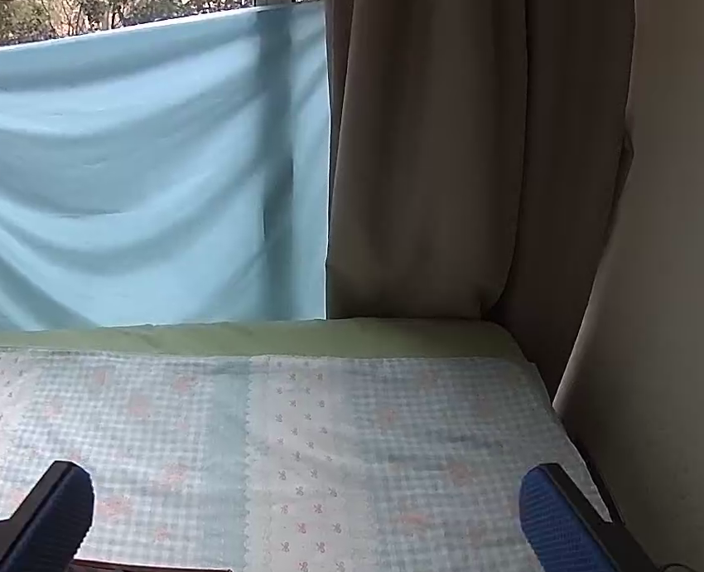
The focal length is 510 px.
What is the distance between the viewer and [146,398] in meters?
0.82

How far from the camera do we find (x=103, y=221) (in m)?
1.08

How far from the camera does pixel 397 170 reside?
90.5 centimetres

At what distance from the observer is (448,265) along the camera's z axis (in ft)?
3.22

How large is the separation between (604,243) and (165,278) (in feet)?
3.28

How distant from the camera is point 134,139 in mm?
1008

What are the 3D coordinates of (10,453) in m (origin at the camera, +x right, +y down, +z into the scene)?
(-0.571, 0.275, 0.681)

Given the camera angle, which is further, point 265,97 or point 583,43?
point 265,97

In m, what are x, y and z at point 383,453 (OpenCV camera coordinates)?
(0.052, 0.254, 0.751)

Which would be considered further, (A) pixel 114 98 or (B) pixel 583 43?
(A) pixel 114 98

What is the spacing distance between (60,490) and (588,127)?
97.3 cm

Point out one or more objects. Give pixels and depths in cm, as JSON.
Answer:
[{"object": "pale blue checked sheet", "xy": [382, 502], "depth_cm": 67.4}]

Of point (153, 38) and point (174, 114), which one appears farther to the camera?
point (174, 114)

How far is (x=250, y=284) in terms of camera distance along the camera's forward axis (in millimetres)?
1241

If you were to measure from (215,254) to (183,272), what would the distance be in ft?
0.31

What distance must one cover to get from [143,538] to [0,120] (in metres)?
0.96

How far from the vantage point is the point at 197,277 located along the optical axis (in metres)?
1.20

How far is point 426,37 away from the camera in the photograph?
77.3 centimetres
